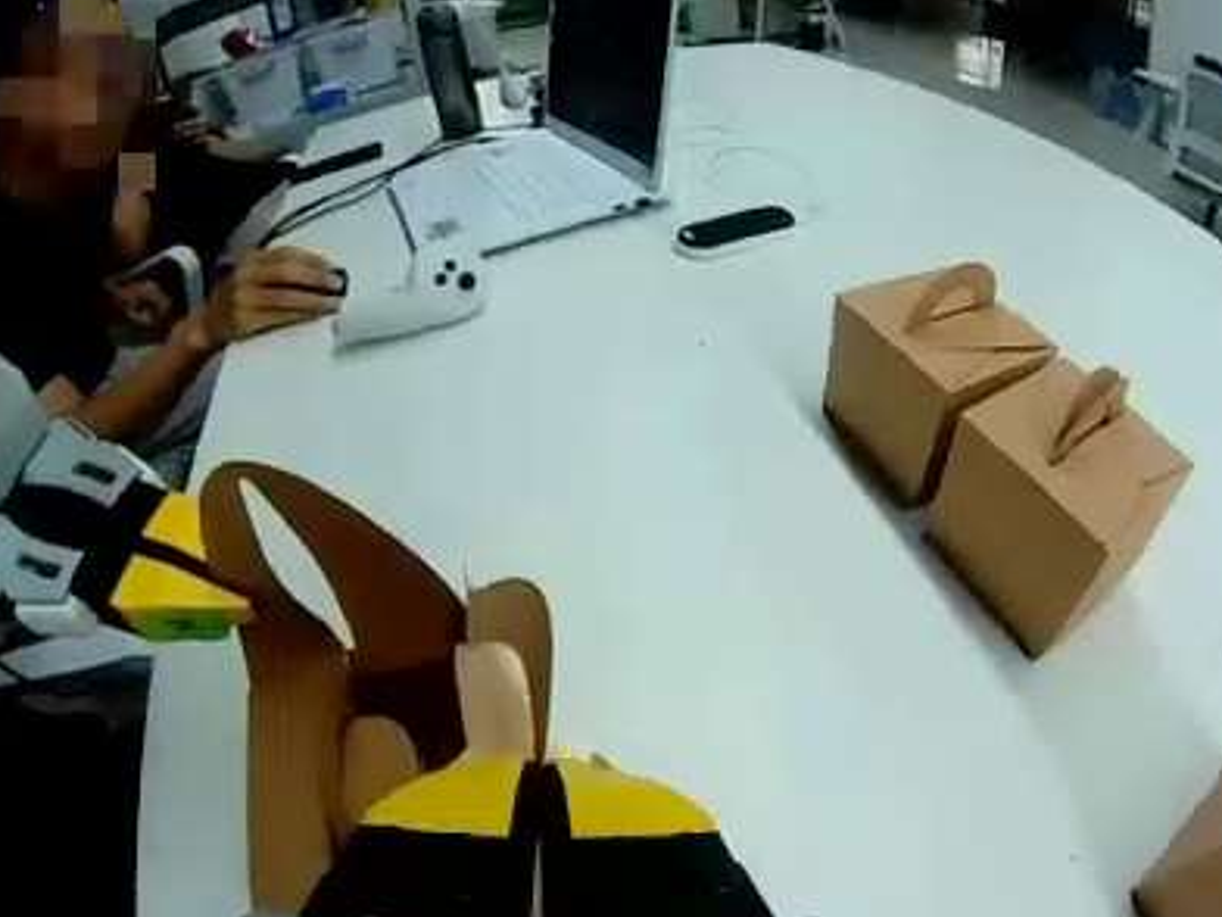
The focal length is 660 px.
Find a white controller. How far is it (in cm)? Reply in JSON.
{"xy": [441, 291], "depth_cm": 51.1}
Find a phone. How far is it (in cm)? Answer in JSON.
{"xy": [724, 235], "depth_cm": 55.0}
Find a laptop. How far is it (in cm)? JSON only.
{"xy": [515, 188], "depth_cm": 71.2}
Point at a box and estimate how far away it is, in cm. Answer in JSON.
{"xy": [927, 344], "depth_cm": 28.5}
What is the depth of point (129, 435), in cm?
60.4
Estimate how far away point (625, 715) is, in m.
0.27
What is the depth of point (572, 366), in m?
0.46
